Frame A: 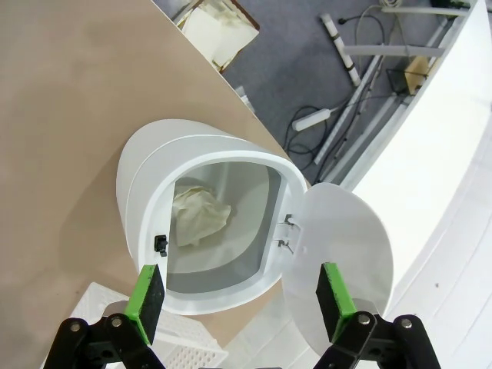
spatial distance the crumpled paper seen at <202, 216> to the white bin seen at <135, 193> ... 13.0 centimeters
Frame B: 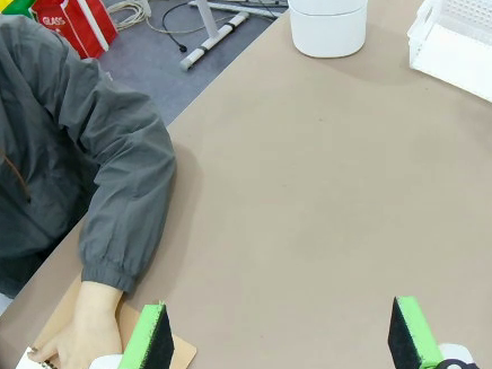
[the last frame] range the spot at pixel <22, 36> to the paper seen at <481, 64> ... 67.3 centimeters
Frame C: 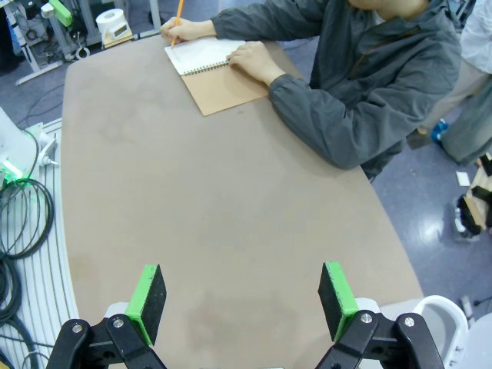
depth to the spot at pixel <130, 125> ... 54.8 centimeters
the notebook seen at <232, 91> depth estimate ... 60.5 centimeters
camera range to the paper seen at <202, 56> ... 65.1 centimeters
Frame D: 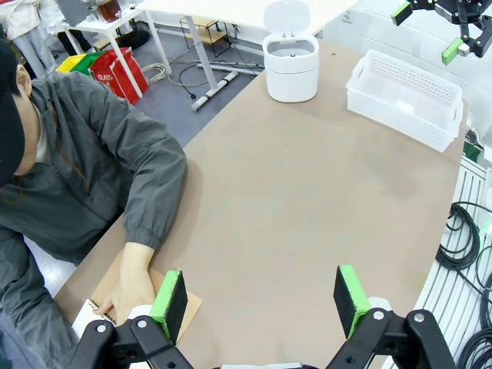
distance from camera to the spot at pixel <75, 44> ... 231.3 centimeters
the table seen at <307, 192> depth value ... 54.4 centimeters
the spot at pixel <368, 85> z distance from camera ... 67.8 centimeters
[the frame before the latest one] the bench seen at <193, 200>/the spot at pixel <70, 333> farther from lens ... the bench seen at <193, 200>
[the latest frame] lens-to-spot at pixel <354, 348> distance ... 7.5 centimeters
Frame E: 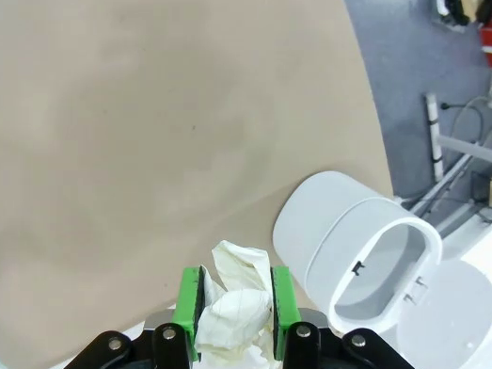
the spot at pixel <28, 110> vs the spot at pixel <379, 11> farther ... the spot at pixel <379, 11>
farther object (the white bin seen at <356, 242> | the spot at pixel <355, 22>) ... the spot at pixel <355, 22>
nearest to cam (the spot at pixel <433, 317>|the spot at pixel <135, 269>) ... the spot at pixel <433, 317>
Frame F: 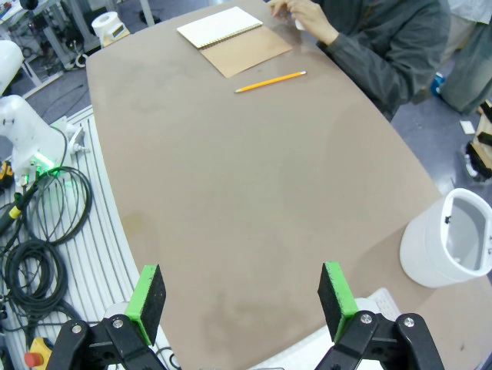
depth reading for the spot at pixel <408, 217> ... 47.2 centimeters
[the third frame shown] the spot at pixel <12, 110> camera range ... 165.3 centimeters
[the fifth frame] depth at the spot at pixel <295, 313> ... 11.1 centimeters
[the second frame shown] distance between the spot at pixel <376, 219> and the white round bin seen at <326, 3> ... 33.0 centimeters
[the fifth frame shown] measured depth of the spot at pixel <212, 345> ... 11.6 centimeters
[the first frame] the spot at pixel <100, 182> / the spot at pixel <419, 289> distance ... 138.3 centimeters
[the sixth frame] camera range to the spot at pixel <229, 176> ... 51.5 centimeters
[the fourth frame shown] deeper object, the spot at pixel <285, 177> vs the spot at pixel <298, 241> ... the spot at pixel <285, 177>
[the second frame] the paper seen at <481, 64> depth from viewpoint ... 52.7 centimeters
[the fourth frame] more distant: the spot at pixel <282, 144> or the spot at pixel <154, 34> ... the spot at pixel <154, 34>
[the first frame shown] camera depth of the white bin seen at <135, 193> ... 17.3 centimeters
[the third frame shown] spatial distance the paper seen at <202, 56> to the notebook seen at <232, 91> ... 15.2 centimeters
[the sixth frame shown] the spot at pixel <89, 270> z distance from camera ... 58.5 centimeters
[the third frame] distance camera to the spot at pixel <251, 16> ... 64.0 centimeters
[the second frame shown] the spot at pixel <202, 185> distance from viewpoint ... 58.4 centimeters
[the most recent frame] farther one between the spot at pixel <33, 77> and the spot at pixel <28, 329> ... the spot at pixel <33, 77>
